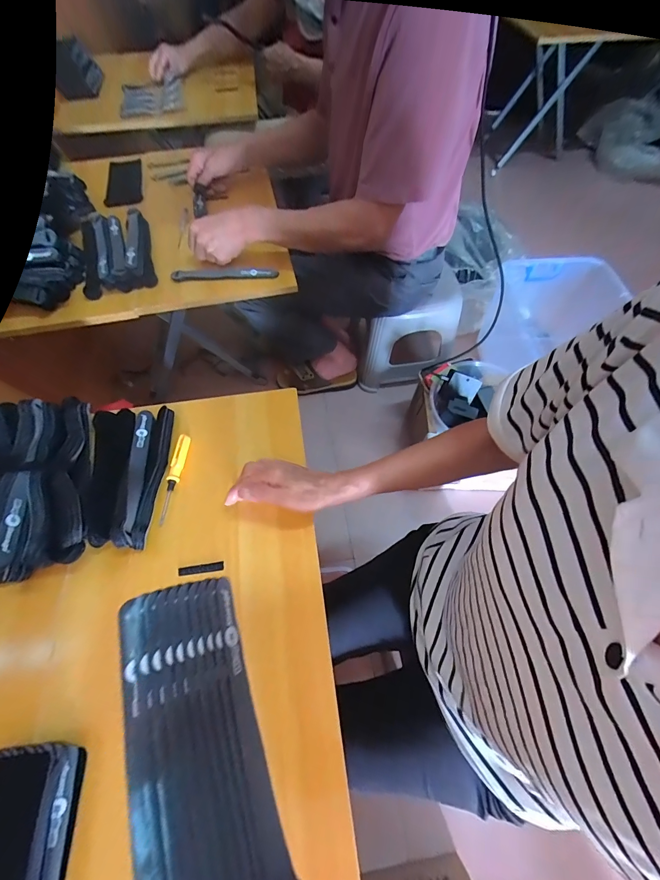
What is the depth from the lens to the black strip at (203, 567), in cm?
41.2
